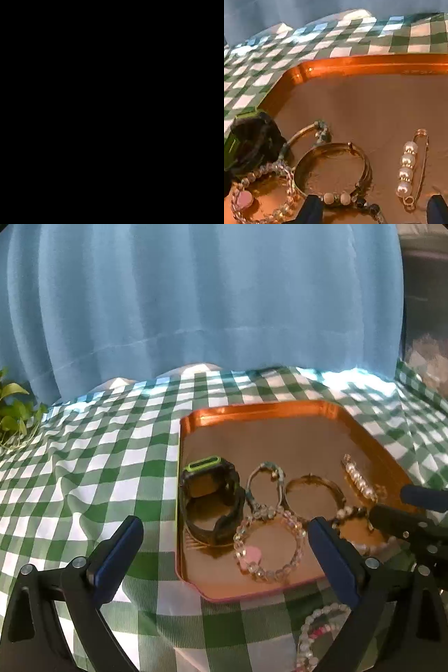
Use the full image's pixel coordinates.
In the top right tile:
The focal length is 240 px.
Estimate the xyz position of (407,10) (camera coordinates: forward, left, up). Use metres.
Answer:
(0.371, -0.118, 0.181)

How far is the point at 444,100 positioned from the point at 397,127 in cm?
6.0

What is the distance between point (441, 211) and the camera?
86 millimetres

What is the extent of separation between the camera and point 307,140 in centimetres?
23.0

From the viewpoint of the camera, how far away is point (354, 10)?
19.46 inches

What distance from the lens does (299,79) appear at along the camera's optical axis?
1.131 feet

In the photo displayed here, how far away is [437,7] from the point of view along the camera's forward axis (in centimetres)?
34.7

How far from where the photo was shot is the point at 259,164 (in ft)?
0.687

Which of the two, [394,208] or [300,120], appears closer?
[394,208]

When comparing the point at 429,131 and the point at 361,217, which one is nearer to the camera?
the point at 361,217

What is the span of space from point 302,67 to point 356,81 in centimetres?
9.4

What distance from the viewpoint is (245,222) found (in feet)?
0.548

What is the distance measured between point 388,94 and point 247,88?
0.786ft

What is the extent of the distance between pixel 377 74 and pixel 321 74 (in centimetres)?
8.5

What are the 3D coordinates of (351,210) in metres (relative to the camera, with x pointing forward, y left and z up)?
(0.157, -0.010, -0.070)

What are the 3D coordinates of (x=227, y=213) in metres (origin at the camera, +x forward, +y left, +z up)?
(0.186, 0.103, -0.088)

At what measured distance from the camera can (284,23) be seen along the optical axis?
548 millimetres

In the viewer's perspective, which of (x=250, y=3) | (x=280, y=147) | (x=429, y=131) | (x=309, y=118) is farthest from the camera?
(x=250, y=3)

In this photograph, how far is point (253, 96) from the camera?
13.40 inches

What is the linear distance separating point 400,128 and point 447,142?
1.80 inches

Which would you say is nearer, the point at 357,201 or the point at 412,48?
the point at 357,201

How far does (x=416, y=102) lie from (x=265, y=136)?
0.154m

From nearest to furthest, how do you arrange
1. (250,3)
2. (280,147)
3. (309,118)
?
1. (280,147)
2. (309,118)
3. (250,3)
